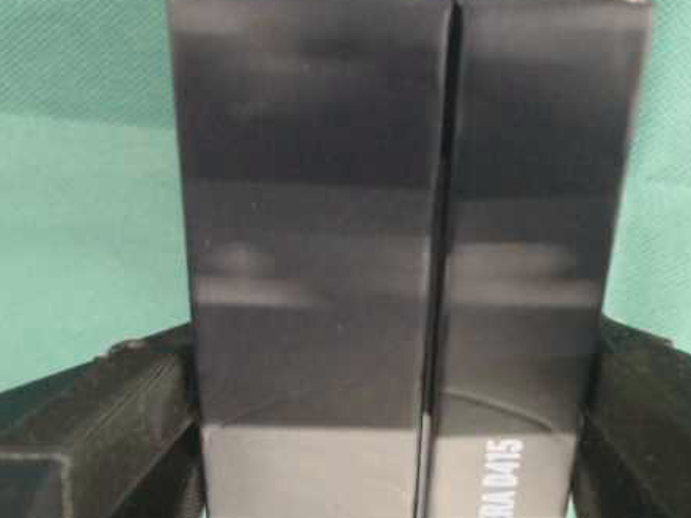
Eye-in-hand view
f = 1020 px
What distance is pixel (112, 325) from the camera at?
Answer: Its depth is about 26.8cm.
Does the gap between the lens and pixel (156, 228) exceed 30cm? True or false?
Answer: False
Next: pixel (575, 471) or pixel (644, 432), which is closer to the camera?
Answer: Pixel (644, 432) is in front.
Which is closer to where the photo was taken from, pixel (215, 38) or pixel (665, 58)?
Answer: Pixel (215, 38) is the nearer one.
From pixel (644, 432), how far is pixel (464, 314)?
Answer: About 2.8cm.
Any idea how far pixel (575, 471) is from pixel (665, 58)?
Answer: Straight line: 12.3cm.
